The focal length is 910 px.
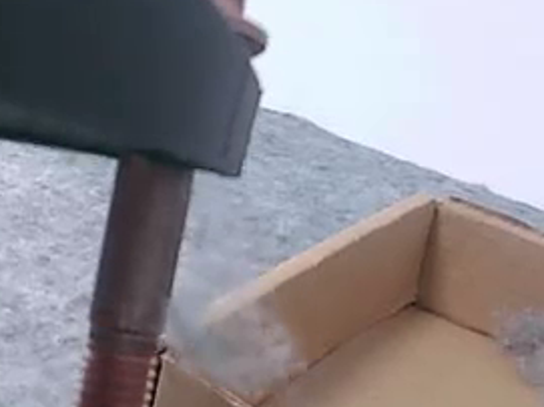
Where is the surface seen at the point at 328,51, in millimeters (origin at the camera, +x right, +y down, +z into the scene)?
(29, -83, 520)

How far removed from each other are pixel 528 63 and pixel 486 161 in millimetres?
52

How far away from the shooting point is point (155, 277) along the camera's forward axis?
11.1 cm

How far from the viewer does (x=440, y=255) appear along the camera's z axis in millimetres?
329

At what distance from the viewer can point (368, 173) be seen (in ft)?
1.592

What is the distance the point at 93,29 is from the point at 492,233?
0.259m

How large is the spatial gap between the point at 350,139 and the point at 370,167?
3.9 cm

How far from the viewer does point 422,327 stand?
1.075 feet

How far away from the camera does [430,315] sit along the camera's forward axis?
33.5 cm

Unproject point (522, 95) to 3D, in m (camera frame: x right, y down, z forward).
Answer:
(0.118, -0.051, 0.471)

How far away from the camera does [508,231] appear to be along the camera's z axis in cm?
31.6

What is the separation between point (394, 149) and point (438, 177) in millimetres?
30

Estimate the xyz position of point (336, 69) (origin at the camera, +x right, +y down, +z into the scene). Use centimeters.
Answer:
(3.4, -7.3, 52.1)

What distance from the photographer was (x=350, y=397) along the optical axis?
284mm

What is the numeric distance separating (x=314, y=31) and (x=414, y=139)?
8.2cm

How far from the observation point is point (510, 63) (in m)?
0.470

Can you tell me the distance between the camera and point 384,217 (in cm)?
30.5
